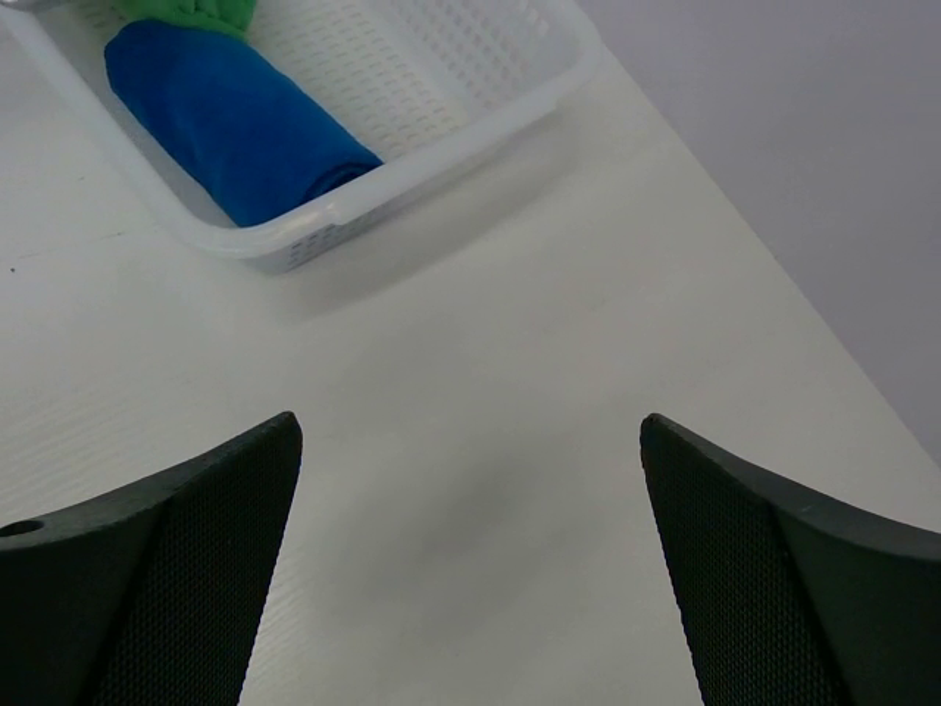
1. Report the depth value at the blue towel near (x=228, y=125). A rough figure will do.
about 32 cm
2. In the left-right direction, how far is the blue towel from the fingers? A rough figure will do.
left 13 cm
